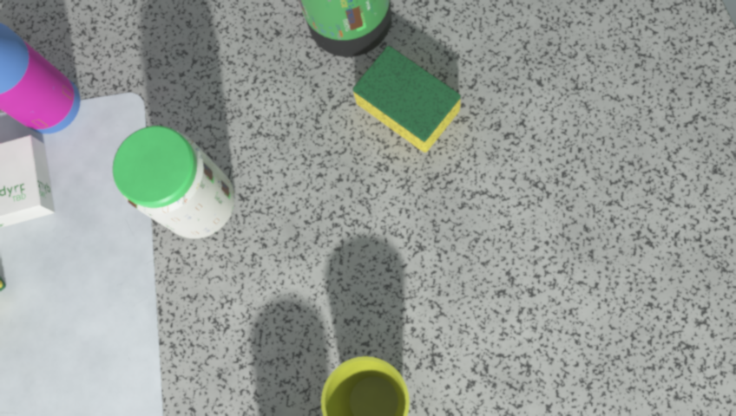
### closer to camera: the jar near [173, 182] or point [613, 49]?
The jar near [173, 182]

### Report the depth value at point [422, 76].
74.6cm

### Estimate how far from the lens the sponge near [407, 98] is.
74.2cm

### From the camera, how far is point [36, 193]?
76.3cm

